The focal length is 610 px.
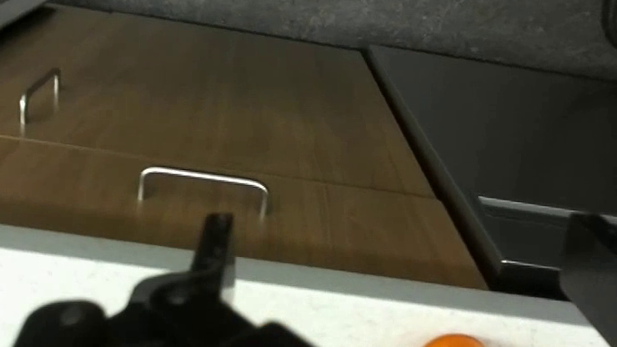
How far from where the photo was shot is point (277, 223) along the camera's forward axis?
0.50m

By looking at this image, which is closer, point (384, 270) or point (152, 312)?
point (152, 312)

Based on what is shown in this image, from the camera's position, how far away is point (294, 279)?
1.372 feet

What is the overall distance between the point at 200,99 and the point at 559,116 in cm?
52.6

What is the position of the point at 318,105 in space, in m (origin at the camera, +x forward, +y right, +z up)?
(0.800, 0.013, 0.089)

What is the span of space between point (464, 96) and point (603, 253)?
80.1cm

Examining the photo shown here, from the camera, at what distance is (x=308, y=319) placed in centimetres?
42.1

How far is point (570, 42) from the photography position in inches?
51.00

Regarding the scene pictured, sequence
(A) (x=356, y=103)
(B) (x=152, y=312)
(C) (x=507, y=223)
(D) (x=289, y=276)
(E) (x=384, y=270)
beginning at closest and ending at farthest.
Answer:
1. (B) (x=152, y=312)
2. (D) (x=289, y=276)
3. (E) (x=384, y=270)
4. (C) (x=507, y=223)
5. (A) (x=356, y=103)

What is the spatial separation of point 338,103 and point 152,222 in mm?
410

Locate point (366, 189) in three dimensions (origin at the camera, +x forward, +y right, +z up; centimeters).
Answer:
(59.3, 5.5, -1.5)

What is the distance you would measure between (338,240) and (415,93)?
1.456 feet

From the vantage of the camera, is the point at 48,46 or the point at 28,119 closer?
the point at 28,119

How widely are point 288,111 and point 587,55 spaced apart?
2.743 ft

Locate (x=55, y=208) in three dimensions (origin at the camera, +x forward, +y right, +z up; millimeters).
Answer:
(460, -194, -27)

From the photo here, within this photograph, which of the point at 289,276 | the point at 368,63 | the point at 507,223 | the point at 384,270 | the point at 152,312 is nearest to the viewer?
the point at 152,312

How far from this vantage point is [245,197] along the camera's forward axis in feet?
1.75

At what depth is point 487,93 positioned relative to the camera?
948 mm

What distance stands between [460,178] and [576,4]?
0.83 metres

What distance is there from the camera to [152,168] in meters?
0.49

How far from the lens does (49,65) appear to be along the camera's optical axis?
2.456 feet

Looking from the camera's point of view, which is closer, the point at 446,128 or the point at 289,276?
the point at 289,276

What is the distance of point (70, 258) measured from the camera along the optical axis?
38.9 cm
